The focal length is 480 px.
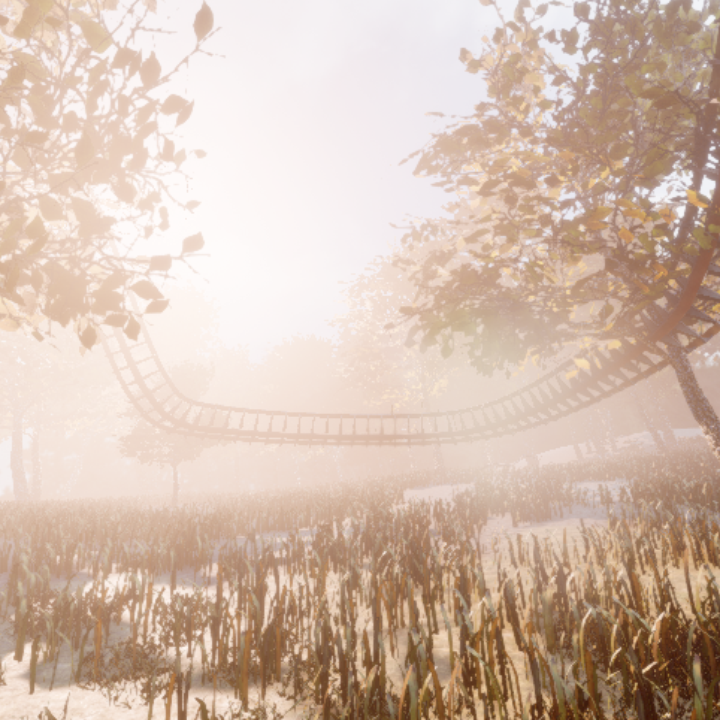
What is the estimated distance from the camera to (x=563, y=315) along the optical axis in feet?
48.9

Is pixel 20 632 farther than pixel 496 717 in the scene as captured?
Yes

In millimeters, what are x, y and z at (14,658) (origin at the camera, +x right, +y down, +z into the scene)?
(-6693, 5707, 9897)

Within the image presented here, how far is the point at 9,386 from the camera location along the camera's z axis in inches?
1703

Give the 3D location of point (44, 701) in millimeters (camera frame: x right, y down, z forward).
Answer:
(-5119, 5481, 8335)

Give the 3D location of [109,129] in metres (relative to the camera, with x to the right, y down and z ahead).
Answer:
(-3.73, -3.47, 6.95)

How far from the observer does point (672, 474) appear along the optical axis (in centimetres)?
3551

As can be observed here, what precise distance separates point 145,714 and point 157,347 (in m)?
56.8

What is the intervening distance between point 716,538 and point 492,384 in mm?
47007

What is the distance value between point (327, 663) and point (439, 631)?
152 inches

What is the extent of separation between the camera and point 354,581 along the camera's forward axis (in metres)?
13.3

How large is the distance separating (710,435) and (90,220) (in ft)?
59.6

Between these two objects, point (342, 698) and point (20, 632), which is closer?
point (342, 698)

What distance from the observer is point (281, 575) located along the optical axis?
49.9 feet

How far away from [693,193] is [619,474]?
106ft

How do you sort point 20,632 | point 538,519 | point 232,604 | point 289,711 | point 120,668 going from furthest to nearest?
point 538,519 > point 232,604 > point 20,632 > point 120,668 > point 289,711

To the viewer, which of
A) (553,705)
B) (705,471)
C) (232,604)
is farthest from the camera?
(705,471)

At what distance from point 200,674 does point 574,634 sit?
638 cm

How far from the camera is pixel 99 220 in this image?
712 centimetres

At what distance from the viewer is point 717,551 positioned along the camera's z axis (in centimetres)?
1278

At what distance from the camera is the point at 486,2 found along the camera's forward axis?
1924 centimetres

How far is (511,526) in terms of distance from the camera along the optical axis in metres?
20.3

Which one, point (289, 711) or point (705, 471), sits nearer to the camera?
point (289, 711)
